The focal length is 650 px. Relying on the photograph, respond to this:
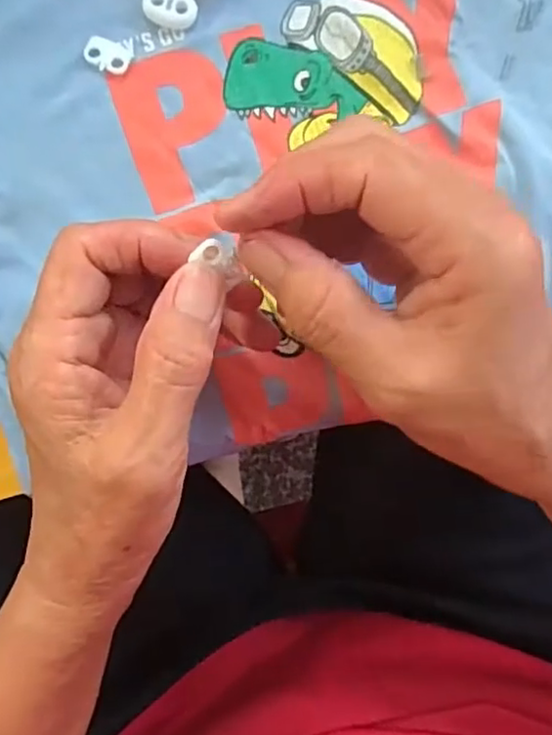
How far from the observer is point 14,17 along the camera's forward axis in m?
0.260

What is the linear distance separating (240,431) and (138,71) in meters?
0.157

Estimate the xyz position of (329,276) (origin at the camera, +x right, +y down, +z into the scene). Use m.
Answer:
(0.015, -0.026, 0.189)

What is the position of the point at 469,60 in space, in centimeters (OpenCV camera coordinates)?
(8.2, -13.2, 28.3)

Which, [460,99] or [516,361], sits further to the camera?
[460,99]

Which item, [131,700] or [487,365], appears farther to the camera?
[131,700]

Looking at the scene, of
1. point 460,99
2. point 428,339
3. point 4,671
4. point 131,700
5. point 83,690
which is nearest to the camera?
point 428,339

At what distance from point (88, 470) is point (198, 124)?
0.157 metres

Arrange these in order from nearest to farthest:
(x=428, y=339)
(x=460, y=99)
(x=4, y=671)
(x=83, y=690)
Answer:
(x=428, y=339) → (x=4, y=671) → (x=83, y=690) → (x=460, y=99)

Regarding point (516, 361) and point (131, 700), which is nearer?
point (516, 361)

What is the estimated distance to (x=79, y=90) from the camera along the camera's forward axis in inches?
10.39

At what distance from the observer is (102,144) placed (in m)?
0.265

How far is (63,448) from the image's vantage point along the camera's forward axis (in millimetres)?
194

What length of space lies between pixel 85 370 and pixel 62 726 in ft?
0.483

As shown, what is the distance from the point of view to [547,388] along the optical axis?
198mm

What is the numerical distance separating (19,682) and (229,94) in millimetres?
242

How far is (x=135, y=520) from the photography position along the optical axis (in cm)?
19.7

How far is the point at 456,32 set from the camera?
283 millimetres

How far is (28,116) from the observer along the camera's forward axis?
0.260 metres

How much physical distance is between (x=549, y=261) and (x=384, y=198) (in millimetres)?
142

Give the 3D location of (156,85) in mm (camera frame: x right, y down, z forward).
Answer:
(-50, -119, 268)

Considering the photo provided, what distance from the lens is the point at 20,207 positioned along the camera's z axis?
0.846ft

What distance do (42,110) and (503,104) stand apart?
19.6 centimetres
